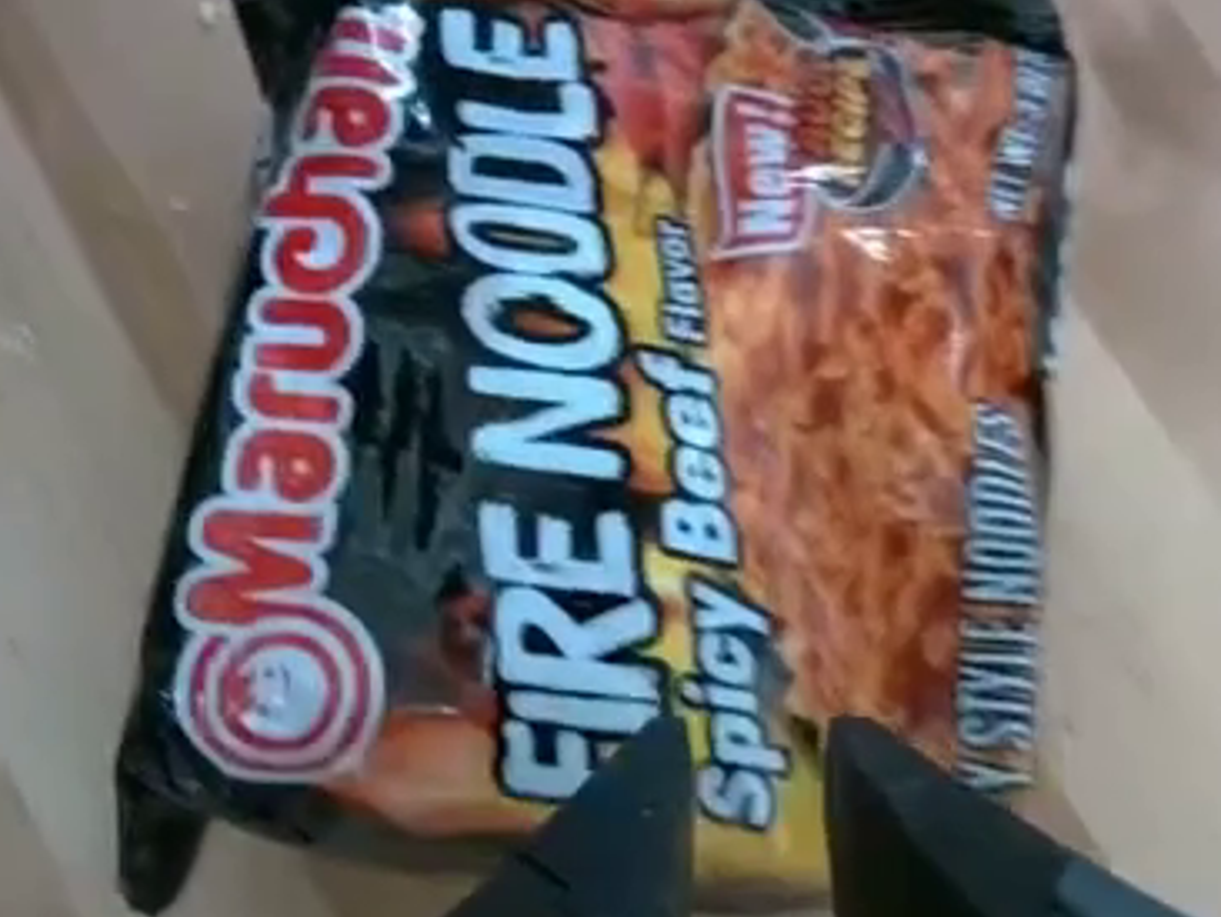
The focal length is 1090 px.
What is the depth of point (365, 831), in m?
0.117
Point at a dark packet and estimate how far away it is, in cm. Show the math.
Pixel: (615, 431)
Edge pixels: (188, 456), (1045, 456)
Apparent size = 1045 − 188 = 857 px
Real size ≈ 10.2 cm
Distance = focal length × real size / apparent size = 1090 × 10.2 / 857 = 13.0 cm
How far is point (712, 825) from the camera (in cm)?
11.8
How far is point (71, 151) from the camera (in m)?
0.175
